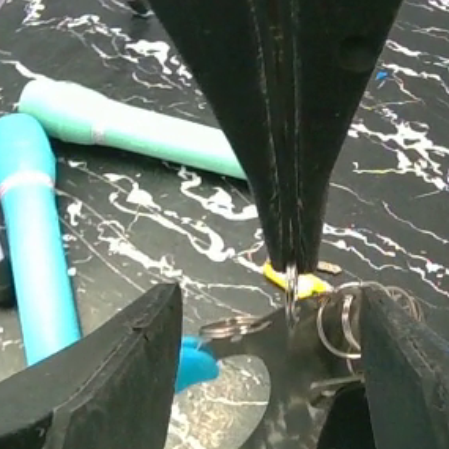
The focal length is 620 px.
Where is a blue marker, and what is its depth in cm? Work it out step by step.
Position in the image: (21, 156)
Endpoints: (8, 242), (60, 231)
Apparent span = √((60 − 8)² + (242 − 231)²) = 53 px
Real span ≈ 3.3 cm
Depth = focal length × real span / apparent span = 620 × 3.3 / 53 = 38.6 cm
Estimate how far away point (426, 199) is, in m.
0.503
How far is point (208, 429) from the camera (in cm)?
36.4
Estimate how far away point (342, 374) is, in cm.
19.4
